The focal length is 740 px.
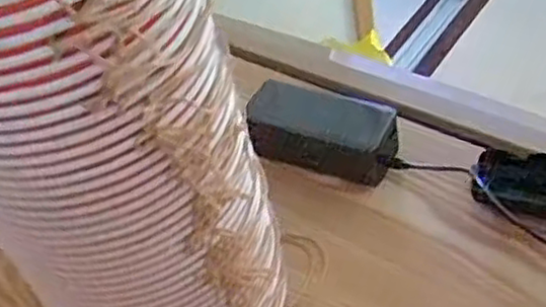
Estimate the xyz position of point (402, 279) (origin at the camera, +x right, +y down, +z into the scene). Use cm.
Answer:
(10.0, 9.7, 56.4)

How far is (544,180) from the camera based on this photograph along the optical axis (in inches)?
22.71

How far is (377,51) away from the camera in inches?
42.75

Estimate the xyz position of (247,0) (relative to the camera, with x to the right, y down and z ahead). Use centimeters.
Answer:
(-5.6, -35.7, 177.4)

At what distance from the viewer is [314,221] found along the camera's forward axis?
611 millimetres

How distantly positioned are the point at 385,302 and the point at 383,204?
0.306ft

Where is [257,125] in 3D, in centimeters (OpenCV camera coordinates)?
(-1.2, -2.4, 63.1)

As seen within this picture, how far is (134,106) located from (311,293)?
262mm

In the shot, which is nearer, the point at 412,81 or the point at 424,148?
the point at 424,148

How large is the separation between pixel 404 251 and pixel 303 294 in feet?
0.289

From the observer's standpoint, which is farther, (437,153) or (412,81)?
(412,81)

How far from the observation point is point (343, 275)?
22.72 inches

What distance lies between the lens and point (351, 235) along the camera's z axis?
0.600m

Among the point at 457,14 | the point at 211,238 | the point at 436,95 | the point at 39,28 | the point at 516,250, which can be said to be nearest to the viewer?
the point at 39,28

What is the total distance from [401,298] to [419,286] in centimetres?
1.7

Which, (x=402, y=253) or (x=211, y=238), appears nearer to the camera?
(x=211, y=238)

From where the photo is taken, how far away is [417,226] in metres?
0.593

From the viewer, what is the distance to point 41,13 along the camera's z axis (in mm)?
310

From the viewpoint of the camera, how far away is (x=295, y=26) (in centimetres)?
169.7

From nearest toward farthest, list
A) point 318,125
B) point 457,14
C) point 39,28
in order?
point 39,28 → point 318,125 → point 457,14

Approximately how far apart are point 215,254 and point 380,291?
0.557ft

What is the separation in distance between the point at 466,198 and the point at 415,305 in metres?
0.101

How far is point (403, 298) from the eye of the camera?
0.551 meters
